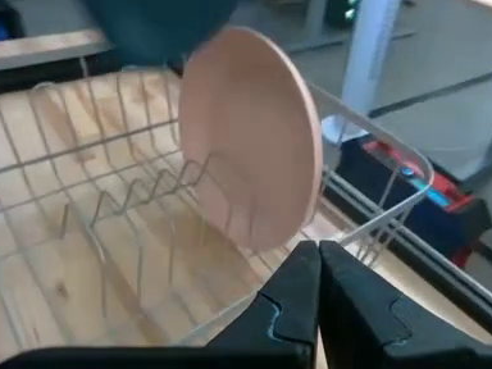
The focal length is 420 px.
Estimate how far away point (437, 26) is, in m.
3.771
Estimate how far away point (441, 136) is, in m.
2.243
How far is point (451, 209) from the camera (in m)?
1.195
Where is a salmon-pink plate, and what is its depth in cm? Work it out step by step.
Position in the image: (253, 139)
Opposite edges: (238, 27), (263, 251)
Span in pixels = √((263 − 238)² + (251 − 27)²) = 225 px
Real span ≈ 18.9 cm
Distance from the camera = focal length × real span / span in pixels = 420 × 18.9 / 225 = 35.3 cm
